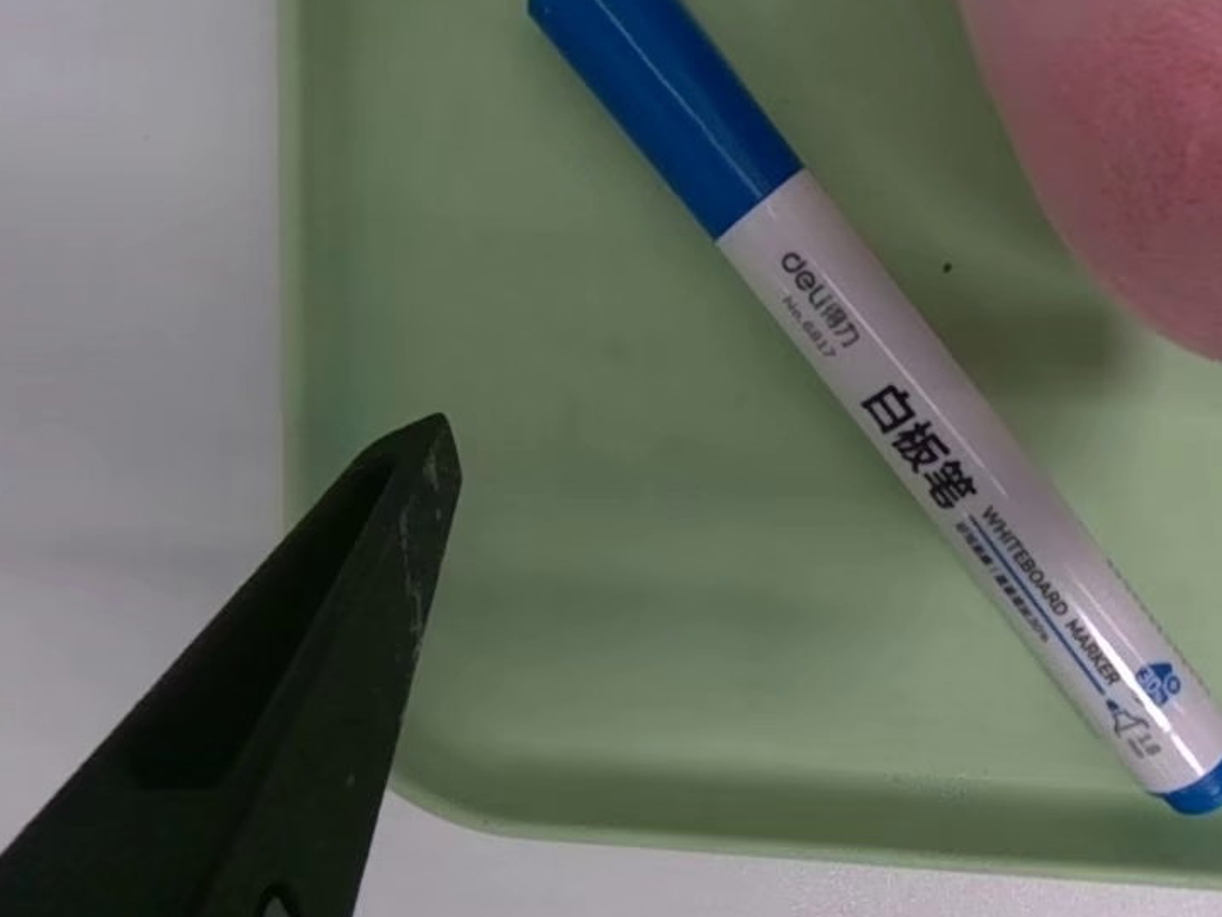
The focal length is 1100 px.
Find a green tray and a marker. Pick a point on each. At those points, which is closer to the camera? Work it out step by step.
Green tray: pixel (727, 669), depth ~ 16.7 cm
Marker: pixel (606, 7), depth ~ 13.4 cm
Comparison: 13.4 < 16.7
Answer: marker
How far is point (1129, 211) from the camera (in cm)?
10.3
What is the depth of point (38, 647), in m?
0.172
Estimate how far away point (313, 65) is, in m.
0.149
